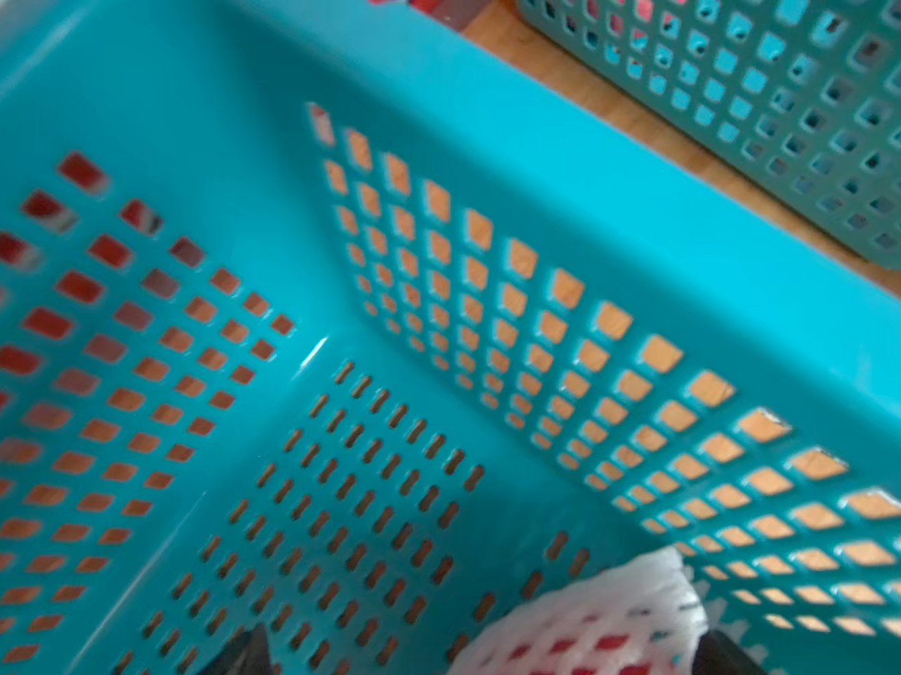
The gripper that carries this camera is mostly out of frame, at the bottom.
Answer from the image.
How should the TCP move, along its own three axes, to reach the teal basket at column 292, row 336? Left 70mm, up 31mm, forward 96mm.
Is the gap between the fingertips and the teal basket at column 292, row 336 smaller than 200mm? Yes.
